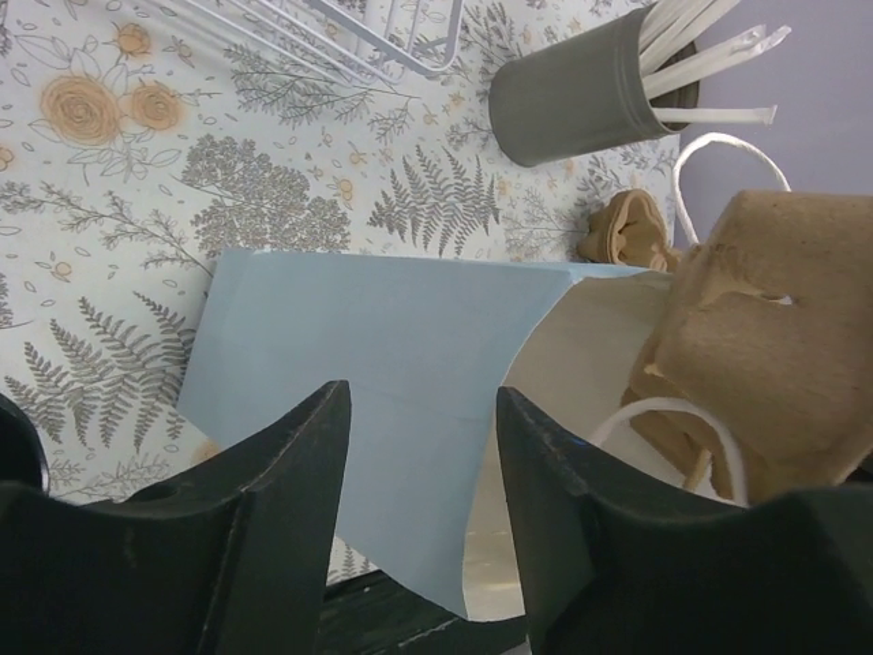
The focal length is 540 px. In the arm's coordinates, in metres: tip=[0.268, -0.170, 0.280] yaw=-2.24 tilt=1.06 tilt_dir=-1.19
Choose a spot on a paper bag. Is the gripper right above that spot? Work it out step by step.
Paper bag: pixel (426, 335)
Going straight down, the gripper lands at: (157, 352)
Error right in the image ≈ 0.023 m
Error up in the image ≈ 0.017 m
Image right, in the arm's axes = (cos(yaw), sin(yaw)) = (cos(-2.24), sin(-2.24)) = (-0.620, -0.784)
Image up, in the arm's axes = (-sin(yaw), cos(yaw)) = (0.784, -0.620)
Move = error right · image right + error up · image up = 0.023 · (-0.620, -0.784) + 0.017 · (0.784, -0.620) = (-0.001, -0.029) m
Goal = tip + move = (0.268, -0.170) + (-0.001, -0.029) = (0.267, -0.199) m
Distance to move = √((-0.001)² + (-0.029)²) = 0.029 m
Lined up (within 0.02 m)? 0.029 ≥ 0.02, so no
